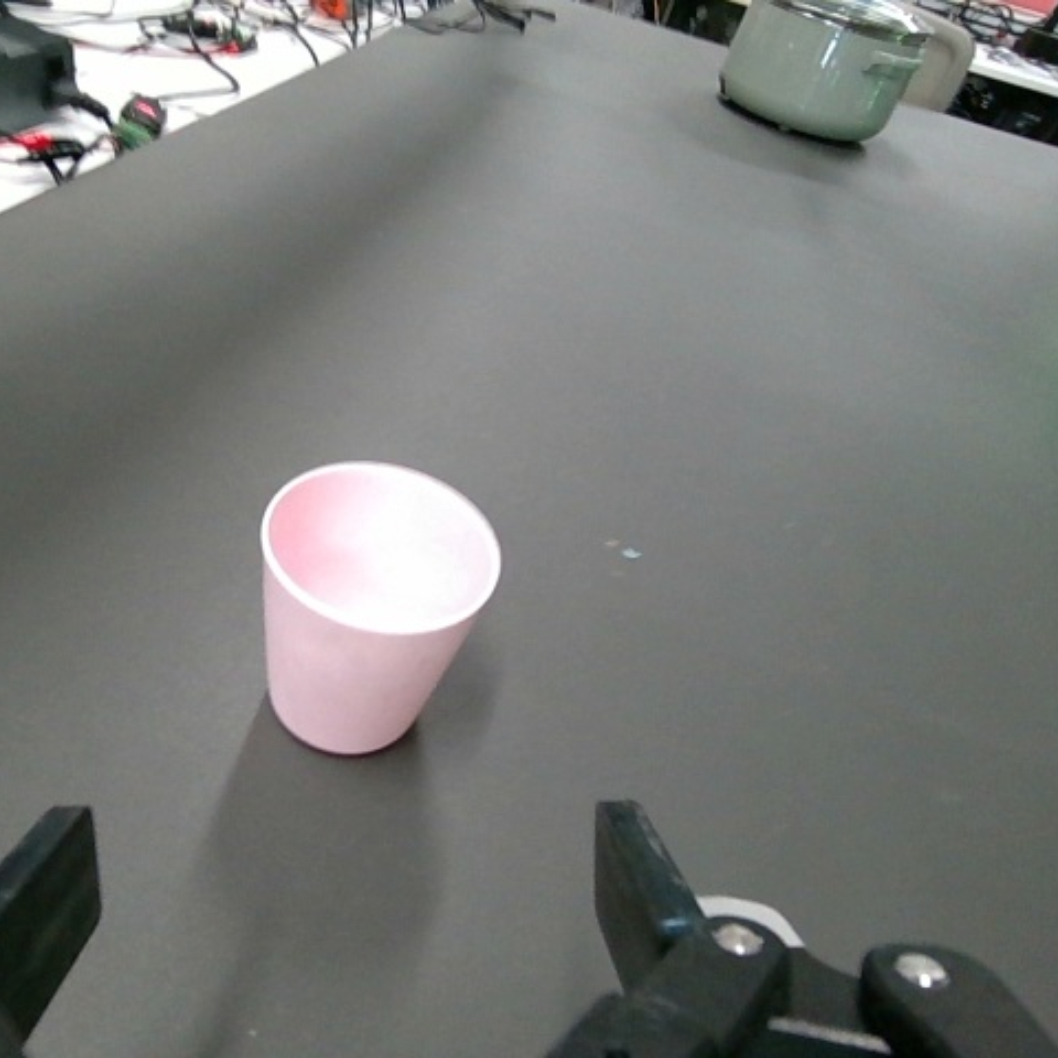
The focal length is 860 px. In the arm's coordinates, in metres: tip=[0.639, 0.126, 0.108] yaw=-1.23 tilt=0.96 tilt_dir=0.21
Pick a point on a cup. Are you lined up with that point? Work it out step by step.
Cup: pixel (380, 556)
Where the gripper would land if lowered vertically: (299, 1053)
Gap right in the picture ≈ 0.012 m
Gap up in the picture ≈ 0.145 m
Picture right, in the arm's axes = (cos(yaw), sin(yaw)) = (cos(-1.23), sin(-1.23)) = (0.334, -0.942)
Picture up, in the arm's axes = (-sin(yaw), cos(yaw)) = (0.942, 0.334)
Move = gap right × picture right + gap up × picture up = 0.012 × (0.334, -0.942) + 0.145 × (0.942, 0.334) = (0.141, 0.037) m
Target = tip + move = (0.639, 0.126) + (0.141, 0.037) = (0.780, 0.163) m
Length of the move = √(0.141² + 0.037²) = 0.146 m
Lined up (within 0.02 m)? 0.146 ≥ 0.02, so no
